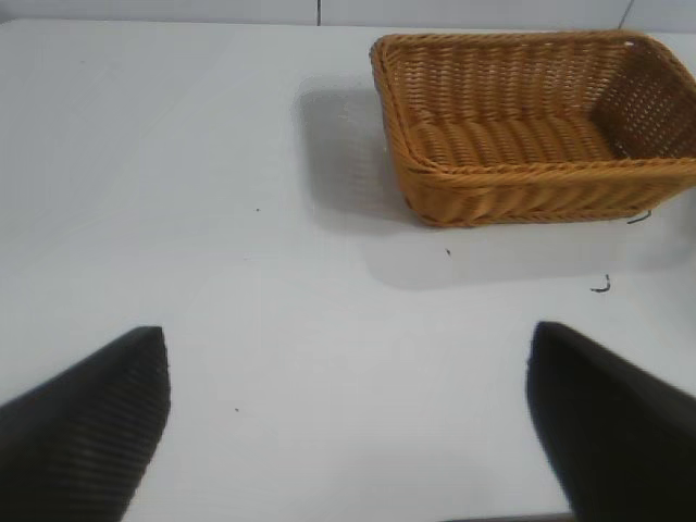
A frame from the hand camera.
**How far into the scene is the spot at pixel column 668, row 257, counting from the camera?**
Its depth is about 18.9 in.

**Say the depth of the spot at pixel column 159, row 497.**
About 13.2 in.

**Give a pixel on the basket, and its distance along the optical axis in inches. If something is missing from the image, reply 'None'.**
column 522, row 184, 16.0 in

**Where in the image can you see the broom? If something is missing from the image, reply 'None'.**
None

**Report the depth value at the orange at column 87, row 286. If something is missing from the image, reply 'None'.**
None

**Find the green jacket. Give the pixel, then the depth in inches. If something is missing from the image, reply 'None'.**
None

